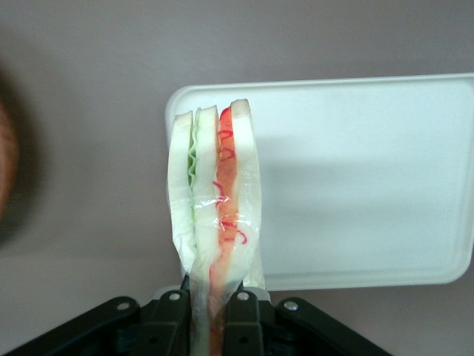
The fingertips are 0.205m off the tabletop.
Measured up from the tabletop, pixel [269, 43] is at 0.000m.
